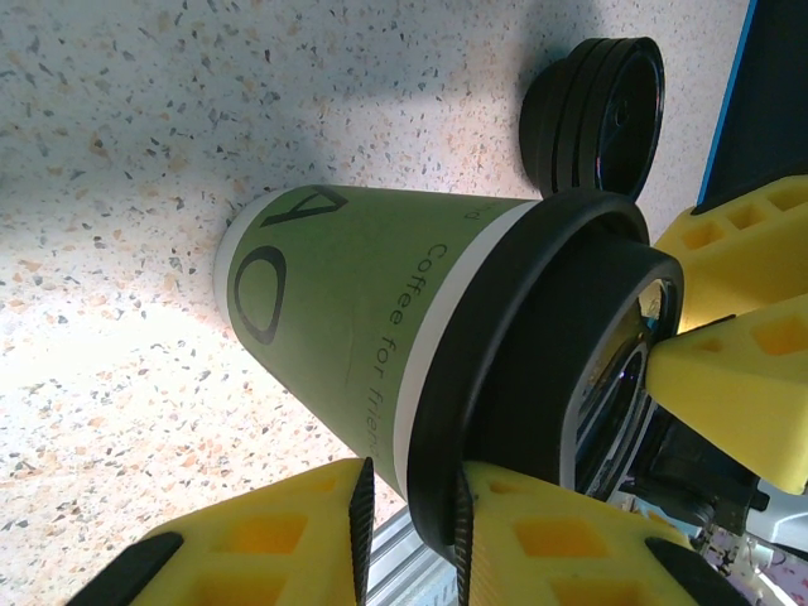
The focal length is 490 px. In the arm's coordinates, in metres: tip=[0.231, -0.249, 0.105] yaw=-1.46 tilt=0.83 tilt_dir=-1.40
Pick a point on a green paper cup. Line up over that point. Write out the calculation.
Green paper cup: pixel (342, 304)
Where the gripper would land: (398, 474)
Gap right in the image: about 0.007 m (measured parallel to the ground, though from here the point appears left of the landing spot)
Gap up in the image: about 0.026 m
Image right, in the arm's axes = (cos(yaw), sin(yaw)) = (cos(-1.46), sin(-1.46)) = (0.111, -0.994)
Image up, in the arm's axes = (-sin(yaw), cos(yaw)) = (0.994, 0.111)
Move = gap right * image right + gap up * image up = 0.007 * (0.111, -0.994) + 0.026 * (0.994, 0.111) = (0.027, -0.004) m
New position = tip + move = (0.231, -0.249) + (0.027, -0.004) = (0.258, -0.253) m
Length of the move = sqrt(0.027^2 + (-0.004)^2) = 0.027 m
Lined up already (within 0.02 m)? 0.027 >= 0.02, so no
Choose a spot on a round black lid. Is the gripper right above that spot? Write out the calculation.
Round black lid: pixel (530, 366)
Where the gripper would land: (398, 474)
Gap right in the image: about 0.014 m
Gap up in the image: about 0.026 m
Image right, in the arm's axes = (cos(yaw), sin(yaw)) = (cos(-1.46), sin(-1.46)) = (0.111, -0.994)
Image up, in the arm's axes = (-sin(yaw), cos(yaw)) = (0.994, 0.111)
Move = gap right * image right + gap up * image up = 0.014 * (0.111, -0.994) + 0.026 * (0.994, 0.111) = (0.027, -0.011) m
New position = tip + move = (0.231, -0.249) + (0.027, -0.011) = (0.258, -0.260) m
Length of the move = sqrt(0.027^2 + (-0.011)^2) = 0.029 m
Lined up (within 0.02 m)? 0.029 >= 0.02, so no
